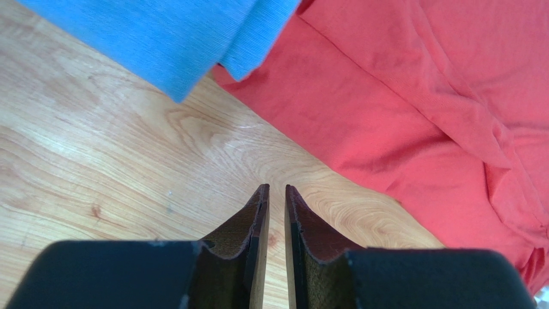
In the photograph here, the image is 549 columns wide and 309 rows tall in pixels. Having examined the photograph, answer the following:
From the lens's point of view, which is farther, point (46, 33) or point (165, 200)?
point (165, 200)

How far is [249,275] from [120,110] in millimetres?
152

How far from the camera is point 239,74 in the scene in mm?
95

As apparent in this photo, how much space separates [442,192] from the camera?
0.31 meters

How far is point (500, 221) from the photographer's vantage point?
0.38m

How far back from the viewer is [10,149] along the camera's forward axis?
15.3cm

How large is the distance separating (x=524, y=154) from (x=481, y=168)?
79 mm

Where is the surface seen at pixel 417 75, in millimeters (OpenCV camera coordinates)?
(114, -67, 226)

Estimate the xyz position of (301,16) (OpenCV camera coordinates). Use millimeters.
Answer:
(15, -91, 179)

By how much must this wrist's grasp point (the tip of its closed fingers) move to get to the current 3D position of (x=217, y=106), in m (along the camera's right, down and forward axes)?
(-0.040, -0.053, 0.037)

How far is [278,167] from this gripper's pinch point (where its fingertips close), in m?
0.07

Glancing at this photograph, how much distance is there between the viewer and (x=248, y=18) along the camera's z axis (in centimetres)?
8.3

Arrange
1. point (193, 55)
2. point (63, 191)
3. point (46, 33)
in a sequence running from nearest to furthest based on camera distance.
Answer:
point (193, 55) → point (46, 33) → point (63, 191)

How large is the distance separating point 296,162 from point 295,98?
0.169 ft

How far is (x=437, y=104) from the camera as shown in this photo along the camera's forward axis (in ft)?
0.81

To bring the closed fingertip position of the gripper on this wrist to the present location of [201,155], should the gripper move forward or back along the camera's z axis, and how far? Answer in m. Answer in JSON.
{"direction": "forward", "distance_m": 0.045}

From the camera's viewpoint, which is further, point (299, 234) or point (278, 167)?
point (278, 167)

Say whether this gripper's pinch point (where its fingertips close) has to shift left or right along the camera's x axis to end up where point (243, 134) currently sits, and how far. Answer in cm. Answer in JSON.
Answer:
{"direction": "left", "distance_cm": 2.4}

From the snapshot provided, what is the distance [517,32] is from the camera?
0.27m

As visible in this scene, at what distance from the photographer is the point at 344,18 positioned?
19.4 cm

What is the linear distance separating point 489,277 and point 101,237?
217mm

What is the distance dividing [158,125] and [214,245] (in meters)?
0.13

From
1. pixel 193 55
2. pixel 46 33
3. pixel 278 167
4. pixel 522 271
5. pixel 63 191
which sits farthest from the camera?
pixel 522 271

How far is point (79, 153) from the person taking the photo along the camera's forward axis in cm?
16.6

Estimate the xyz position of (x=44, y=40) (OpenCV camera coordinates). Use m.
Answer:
(-0.121, -0.060, 0.142)

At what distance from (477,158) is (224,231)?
32.1 centimetres

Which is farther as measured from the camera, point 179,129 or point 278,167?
point 278,167
